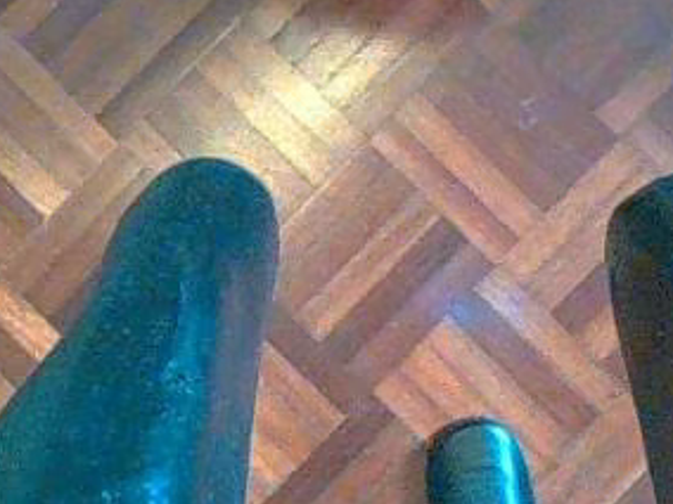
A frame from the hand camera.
does pixel <349, 150> sit further than 330 mm away from the lens Yes.
From the camera, how far is pixel <472, 384>, in mm? No need to be exact. Reply in plain English. Roughly 662 mm.
Depth estimate for pixel <373, 39>, please. Use mm. No need to be exact. Reply in plain English. Roughly 662 mm.
Report the point-to-point distance between pixel <472, 384> and pixel <349, 150>. Use mm. No need to be exact. Reply in plain English. Looks like 182 mm.
Which is closer: pixel <652, 214>, pixel <413, 266>? Reply in plain English. Pixel <652, 214>, by the look of it.
